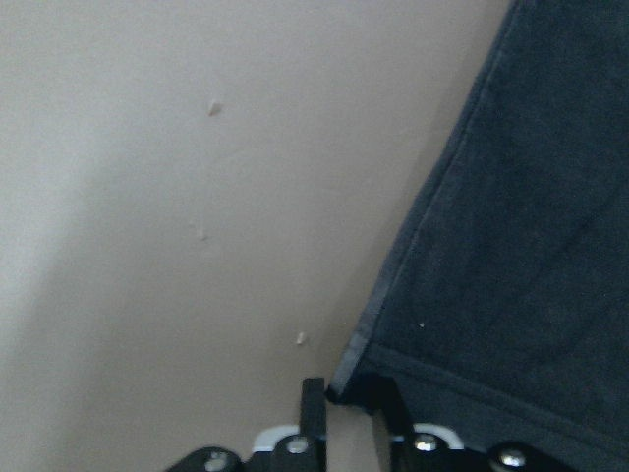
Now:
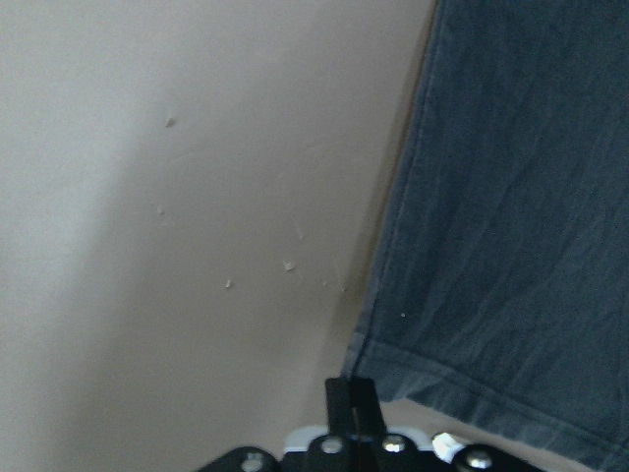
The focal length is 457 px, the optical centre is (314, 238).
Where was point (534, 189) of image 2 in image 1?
out of view
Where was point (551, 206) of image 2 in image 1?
out of view
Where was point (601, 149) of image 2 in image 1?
out of view
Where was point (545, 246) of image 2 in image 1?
out of view
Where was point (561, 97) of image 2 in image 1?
out of view
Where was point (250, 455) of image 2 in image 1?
on the gripper
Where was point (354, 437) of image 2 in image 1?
on the gripper
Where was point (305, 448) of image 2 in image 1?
on the gripper
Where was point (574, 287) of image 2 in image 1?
out of view
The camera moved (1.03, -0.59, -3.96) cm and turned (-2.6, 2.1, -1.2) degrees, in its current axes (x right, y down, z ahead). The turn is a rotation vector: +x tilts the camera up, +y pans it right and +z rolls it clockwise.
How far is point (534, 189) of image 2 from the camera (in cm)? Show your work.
Match in image 1: out of view, so can't triangulate
Depth ≈ 20.3 cm
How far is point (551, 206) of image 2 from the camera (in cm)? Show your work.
Match in image 1: out of view, so can't triangulate
Depth ≈ 20.3 cm
